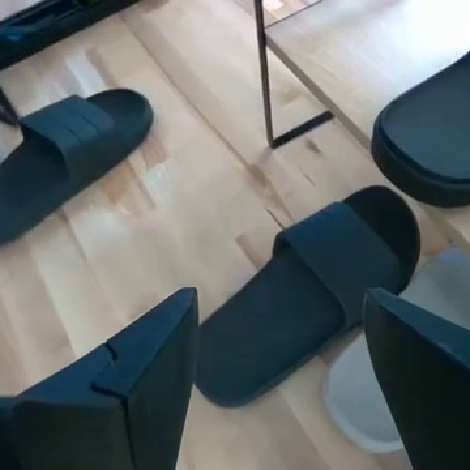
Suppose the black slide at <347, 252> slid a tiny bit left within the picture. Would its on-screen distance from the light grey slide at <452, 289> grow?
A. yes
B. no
A

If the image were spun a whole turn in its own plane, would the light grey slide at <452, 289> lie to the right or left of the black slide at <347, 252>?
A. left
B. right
B

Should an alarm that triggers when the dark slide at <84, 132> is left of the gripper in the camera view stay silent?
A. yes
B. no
B

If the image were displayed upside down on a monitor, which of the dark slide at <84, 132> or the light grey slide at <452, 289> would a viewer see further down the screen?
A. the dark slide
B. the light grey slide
A

